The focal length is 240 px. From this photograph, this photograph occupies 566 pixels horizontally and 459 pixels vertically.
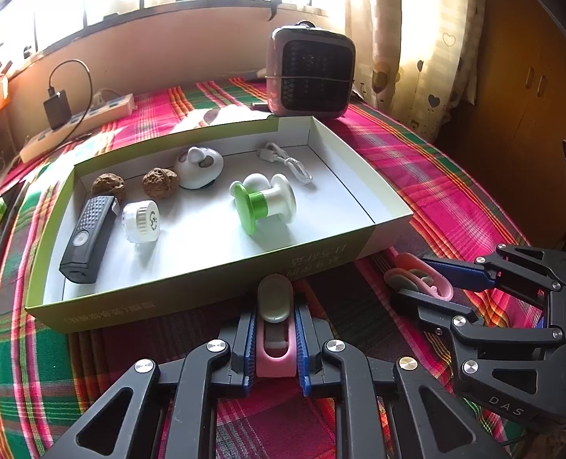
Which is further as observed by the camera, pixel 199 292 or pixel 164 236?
pixel 164 236

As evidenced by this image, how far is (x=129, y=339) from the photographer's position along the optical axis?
0.330 ft

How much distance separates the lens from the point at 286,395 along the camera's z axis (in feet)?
0.31

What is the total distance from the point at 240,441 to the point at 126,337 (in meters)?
0.08

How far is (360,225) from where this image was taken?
0.568 feet

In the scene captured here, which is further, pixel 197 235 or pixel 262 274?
pixel 197 235

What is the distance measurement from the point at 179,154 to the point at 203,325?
0.474ft

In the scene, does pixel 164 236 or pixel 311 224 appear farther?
pixel 311 224

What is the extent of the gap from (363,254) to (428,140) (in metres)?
0.91

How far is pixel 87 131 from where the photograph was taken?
275 mm

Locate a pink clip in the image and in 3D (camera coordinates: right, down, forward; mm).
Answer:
(275, 357), at (-3, 55, 92)

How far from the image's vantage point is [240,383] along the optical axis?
63 mm

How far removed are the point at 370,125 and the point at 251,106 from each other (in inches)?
7.43

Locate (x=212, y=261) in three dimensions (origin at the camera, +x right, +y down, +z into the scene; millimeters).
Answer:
(-43, 20, 140)

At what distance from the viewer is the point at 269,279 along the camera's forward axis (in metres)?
0.11

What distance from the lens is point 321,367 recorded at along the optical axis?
0.07 metres

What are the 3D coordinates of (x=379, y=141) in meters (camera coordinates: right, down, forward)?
(0.132, -0.120, 0.290)

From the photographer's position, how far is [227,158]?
0.21 metres
